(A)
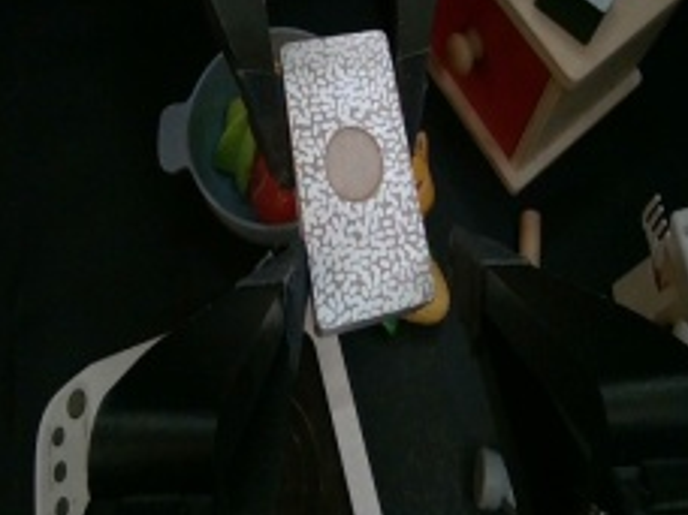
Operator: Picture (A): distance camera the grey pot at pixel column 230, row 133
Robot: 326 mm
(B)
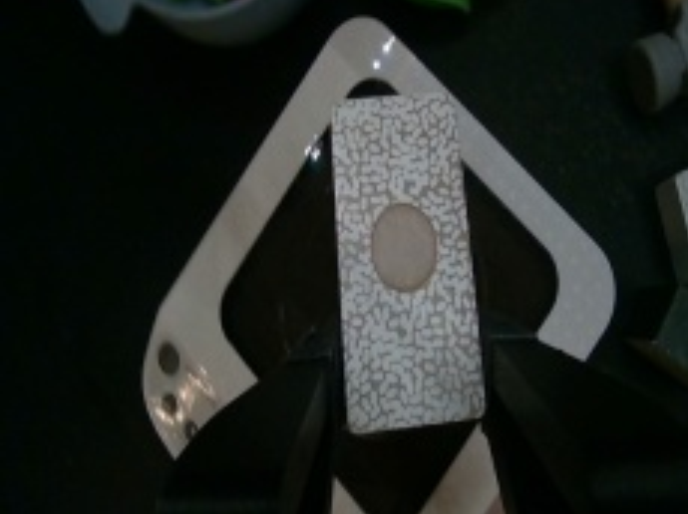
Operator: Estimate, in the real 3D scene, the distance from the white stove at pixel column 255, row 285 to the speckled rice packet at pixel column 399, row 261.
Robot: 127 mm
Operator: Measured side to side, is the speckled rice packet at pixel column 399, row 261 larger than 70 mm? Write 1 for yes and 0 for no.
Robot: 0
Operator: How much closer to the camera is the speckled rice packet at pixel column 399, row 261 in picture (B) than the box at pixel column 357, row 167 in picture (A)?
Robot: 31 mm
